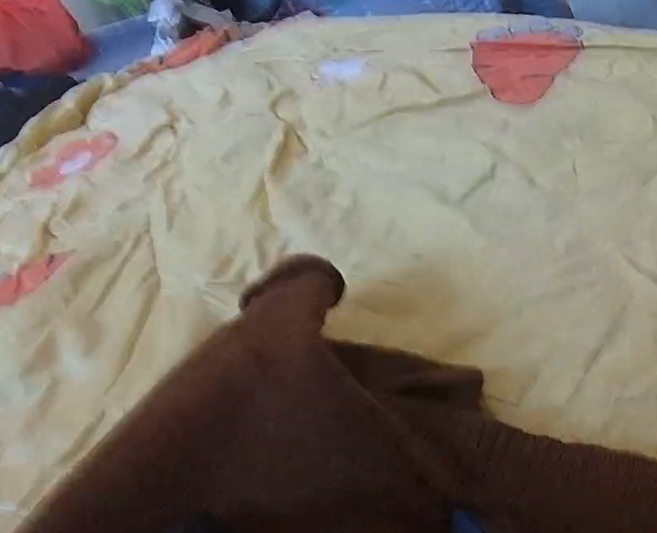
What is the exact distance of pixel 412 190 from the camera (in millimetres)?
315

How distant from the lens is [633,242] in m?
0.24

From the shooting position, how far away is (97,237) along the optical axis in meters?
0.38

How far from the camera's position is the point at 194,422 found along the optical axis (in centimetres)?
15.4

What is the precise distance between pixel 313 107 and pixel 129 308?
220 mm

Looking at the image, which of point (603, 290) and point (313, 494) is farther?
point (603, 290)

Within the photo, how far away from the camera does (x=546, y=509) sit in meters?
0.12

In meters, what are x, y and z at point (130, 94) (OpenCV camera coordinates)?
(-0.220, -0.201, 0.641)

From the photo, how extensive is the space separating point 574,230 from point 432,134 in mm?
134

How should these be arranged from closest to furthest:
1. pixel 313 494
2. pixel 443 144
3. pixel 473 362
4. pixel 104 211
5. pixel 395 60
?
1. pixel 313 494
2. pixel 473 362
3. pixel 443 144
4. pixel 104 211
5. pixel 395 60

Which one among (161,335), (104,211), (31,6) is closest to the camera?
(161,335)

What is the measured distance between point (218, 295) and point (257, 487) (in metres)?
0.16

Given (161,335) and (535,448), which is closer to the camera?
(535,448)

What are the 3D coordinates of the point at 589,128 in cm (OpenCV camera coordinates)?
(15.1, -8.7, 32.8)

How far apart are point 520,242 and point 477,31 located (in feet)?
1.11

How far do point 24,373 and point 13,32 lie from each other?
134.0 cm

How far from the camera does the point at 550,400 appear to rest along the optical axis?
0.18m

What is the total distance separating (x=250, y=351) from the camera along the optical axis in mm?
174

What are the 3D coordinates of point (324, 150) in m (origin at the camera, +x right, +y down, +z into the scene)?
(-0.003, -0.075, 0.383)

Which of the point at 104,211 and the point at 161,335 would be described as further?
the point at 104,211

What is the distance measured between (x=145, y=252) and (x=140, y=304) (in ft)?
0.17

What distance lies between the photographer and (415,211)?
29.6cm

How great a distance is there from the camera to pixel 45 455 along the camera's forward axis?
23.6cm
